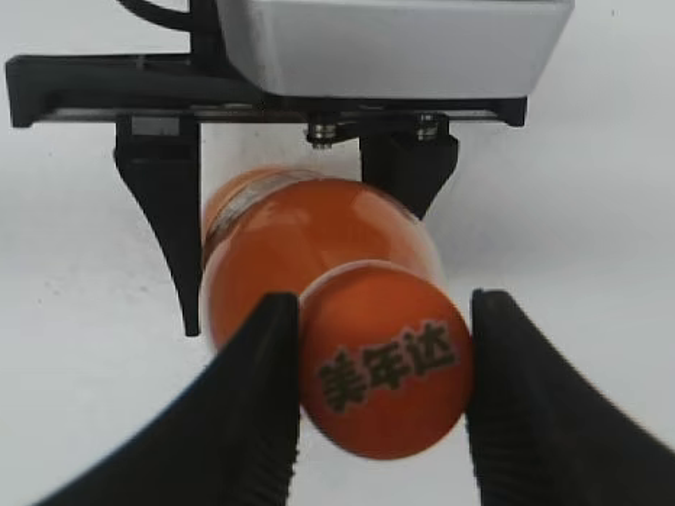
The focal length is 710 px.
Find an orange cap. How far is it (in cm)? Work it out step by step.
Location: (386, 342)
Edge pixels: (386, 266), (386, 458)
Size in the image = 458 - 266 = 192 px
Actual size ≈ 3.0 cm
Depth = focal length * actual size / size in the image = 710 * 3.0 / 192 = 11.1 cm
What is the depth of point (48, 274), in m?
0.321
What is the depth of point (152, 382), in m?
0.332
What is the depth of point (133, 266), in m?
0.328
